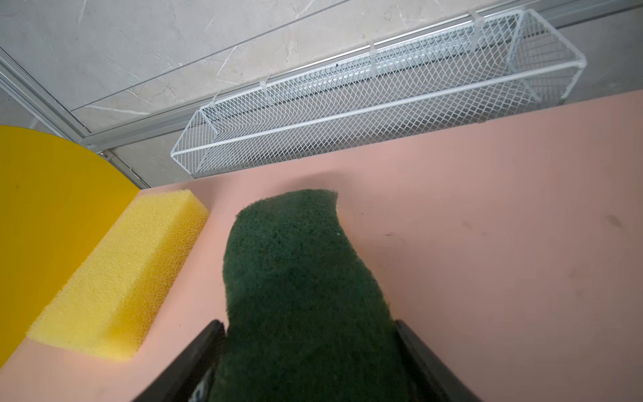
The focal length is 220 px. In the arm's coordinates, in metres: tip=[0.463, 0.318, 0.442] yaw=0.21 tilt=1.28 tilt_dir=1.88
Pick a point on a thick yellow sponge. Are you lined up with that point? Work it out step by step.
Thick yellow sponge: at (97, 319)
Where the gripper would land, going straight down: (319, 346)
Gap right in the image ≈ -0.126 m
Gap up in the image ≈ 0.018 m
Image right, in the arm's axes = (cos(yaw), sin(yaw)) = (cos(0.21), sin(0.21)) = (0.978, 0.208)
Image up, in the arm's axes = (-sin(yaw), cos(yaw)) = (-0.208, 0.978)
Move = gap right × image right + gap up × image up = -0.126 × (0.978, 0.208) + 0.018 × (-0.208, 0.978) = (-0.127, -0.009) m
Goal = tip + move = (0.463, 0.318) + (-0.127, -0.009) = (0.336, 0.309) m
Length of the move = √((-0.127)² + (-0.009)²) = 0.127 m
Lined up (within 0.02 m)? 0.127 ≥ 0.02, so no
